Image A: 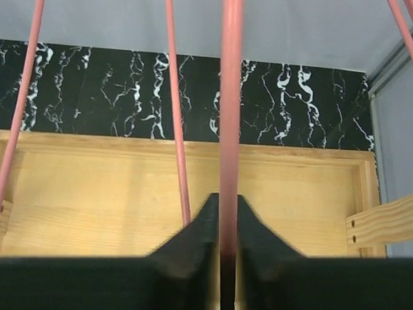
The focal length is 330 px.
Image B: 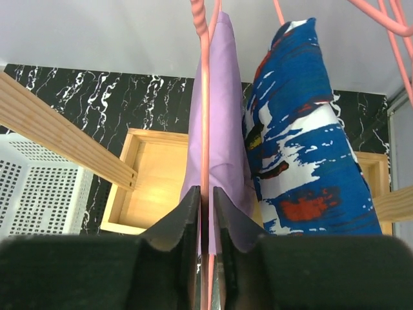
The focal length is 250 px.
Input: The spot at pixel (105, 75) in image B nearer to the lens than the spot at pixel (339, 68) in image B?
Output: No
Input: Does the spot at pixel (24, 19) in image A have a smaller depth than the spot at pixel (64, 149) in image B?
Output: No
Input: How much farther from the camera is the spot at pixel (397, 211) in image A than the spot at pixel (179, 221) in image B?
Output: 0.276 metres
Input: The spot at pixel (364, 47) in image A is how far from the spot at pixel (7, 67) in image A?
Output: 0.611 metres
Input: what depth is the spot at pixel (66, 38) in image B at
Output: 0.624 metres
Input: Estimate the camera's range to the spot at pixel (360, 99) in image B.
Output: 0.614 metres
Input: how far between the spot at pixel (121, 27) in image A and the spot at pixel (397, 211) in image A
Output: 0.486 metres
